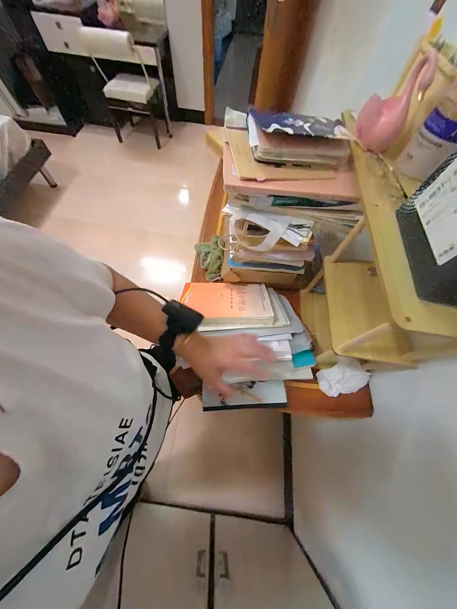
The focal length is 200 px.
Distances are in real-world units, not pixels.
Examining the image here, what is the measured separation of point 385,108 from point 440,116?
10.2 cm

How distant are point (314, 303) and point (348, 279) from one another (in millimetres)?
122

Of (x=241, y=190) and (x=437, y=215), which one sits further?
(x=241, y=190)

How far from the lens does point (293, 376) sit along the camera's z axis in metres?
0.473

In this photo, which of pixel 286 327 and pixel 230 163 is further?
pixel 286 327

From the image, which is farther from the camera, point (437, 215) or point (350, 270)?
point (350, 270)

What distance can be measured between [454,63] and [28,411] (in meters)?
0.780

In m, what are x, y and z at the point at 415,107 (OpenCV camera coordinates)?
(0.341, -0.359, 0.367)

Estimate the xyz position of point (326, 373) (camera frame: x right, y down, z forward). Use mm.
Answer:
(250, 176, 515)

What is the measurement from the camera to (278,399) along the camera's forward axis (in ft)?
1.544

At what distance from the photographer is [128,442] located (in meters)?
0.240

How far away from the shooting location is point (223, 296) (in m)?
0.544

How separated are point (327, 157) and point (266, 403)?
0.543 metres

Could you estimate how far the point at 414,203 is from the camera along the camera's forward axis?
318 millimetres

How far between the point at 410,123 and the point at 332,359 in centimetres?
51.7

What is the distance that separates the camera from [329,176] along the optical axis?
42.4cm

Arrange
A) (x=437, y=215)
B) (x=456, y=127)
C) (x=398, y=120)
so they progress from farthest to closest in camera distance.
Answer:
(x=398, y=120) > (x=456, y=127) > (x=437, y=215)

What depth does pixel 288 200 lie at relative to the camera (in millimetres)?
421

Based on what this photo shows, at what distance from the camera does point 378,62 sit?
1.012 metres

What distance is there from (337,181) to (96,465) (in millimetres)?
603

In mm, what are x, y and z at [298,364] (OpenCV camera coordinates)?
(167, 143, 481)

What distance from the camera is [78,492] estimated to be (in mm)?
191

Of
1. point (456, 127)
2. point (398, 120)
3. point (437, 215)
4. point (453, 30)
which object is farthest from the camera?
point (453, 30)
